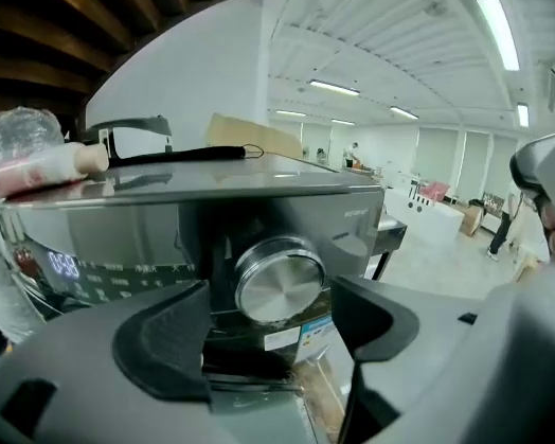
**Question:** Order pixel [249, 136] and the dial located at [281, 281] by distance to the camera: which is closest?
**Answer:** The dial located at [281, 281].

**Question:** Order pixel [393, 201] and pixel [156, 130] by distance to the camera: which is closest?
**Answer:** Pixel [156, 130].

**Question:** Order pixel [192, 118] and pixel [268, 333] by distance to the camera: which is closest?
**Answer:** Pixel [268, 333].

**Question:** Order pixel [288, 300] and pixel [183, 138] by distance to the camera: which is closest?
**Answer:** Pixel [288, 300].

